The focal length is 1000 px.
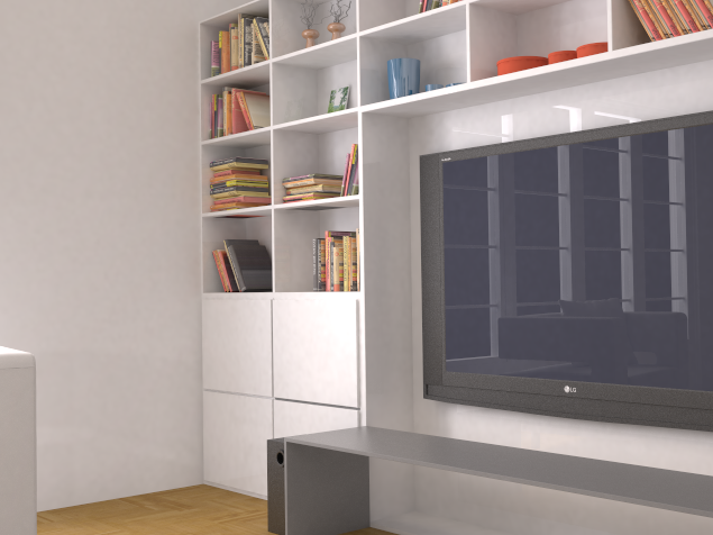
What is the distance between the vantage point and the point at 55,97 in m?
4.91

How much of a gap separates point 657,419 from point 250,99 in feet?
9.05

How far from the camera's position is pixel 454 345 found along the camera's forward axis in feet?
13.8

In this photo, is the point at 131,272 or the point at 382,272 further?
the point at 131,272

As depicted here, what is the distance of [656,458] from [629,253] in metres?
0.74

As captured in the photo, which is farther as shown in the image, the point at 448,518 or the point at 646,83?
the point at 448,518

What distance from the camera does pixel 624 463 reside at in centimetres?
330

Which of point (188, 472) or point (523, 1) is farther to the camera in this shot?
point (188, 472)

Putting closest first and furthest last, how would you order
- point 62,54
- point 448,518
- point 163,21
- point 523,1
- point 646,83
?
point 646,83
point 523,1
point 448,518
point 62,54
point 163,21

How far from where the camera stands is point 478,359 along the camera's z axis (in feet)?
13.5

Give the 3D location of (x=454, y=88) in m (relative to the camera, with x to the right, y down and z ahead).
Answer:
(0.39, -0.71, 3.93)

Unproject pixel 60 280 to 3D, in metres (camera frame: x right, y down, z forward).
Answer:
(-1.43, 0.06, 4.90)

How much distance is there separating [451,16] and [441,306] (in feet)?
3.98

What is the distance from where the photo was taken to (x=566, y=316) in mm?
3751

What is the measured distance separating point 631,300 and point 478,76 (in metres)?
1.07

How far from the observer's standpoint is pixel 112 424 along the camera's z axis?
5.06 metres

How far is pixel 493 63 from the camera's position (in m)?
3.95

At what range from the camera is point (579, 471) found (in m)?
3.19

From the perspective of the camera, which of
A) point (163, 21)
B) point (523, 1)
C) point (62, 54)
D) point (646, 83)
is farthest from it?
point (163, 21)

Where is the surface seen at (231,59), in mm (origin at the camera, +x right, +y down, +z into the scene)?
(-648, -1087, 5228)

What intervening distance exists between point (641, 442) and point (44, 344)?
2836 millimetres

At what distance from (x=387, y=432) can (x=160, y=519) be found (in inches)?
47.1

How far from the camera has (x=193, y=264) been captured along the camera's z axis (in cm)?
537
